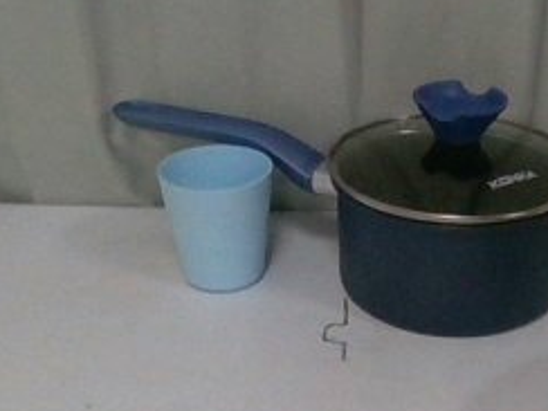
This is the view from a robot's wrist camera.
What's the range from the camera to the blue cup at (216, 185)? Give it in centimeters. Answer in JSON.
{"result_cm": 63}
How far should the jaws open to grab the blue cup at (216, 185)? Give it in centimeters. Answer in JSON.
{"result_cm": 6}
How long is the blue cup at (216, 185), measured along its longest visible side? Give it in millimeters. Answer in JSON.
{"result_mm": 104}
